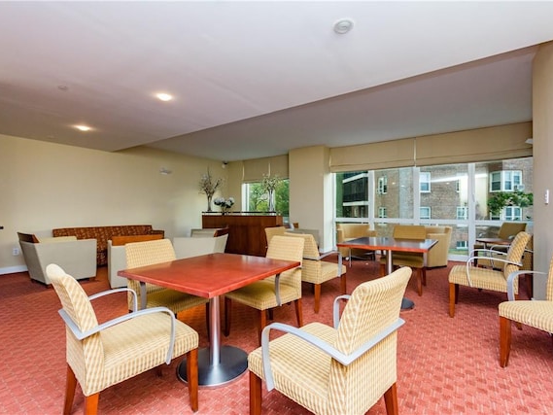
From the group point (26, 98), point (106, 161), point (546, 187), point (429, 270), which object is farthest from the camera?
point (106, 161)

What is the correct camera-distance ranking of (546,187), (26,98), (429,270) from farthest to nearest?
1. (429,270)
2. (26,98)
3. (546,187)

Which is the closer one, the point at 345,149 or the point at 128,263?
the point at 128,263

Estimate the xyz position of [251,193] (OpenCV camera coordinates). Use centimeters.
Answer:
(-80, -43, 905)

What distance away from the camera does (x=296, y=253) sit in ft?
8.64

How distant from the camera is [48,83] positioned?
297 centimetres

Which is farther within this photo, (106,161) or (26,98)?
(106,161)

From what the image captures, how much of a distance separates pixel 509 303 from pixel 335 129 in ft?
13.5

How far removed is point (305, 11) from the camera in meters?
1.87

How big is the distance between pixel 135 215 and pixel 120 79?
480 centimetres

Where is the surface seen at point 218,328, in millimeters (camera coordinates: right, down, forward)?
(-425, 885, 2084)

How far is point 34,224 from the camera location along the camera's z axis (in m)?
5.49

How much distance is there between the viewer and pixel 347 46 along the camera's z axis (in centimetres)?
229

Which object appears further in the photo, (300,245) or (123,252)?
(123,252)

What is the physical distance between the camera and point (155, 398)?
177 centimetres

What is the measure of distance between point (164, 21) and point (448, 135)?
18.3ft

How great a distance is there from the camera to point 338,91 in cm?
317

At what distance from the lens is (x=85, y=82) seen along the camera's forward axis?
294cm

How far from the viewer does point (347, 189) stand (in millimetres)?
7315

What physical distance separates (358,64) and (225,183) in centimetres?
706

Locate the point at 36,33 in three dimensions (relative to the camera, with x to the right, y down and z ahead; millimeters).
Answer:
(-1791, -1298, 2127)

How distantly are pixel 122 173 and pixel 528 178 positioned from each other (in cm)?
857

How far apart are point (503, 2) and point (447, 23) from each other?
1.01ft
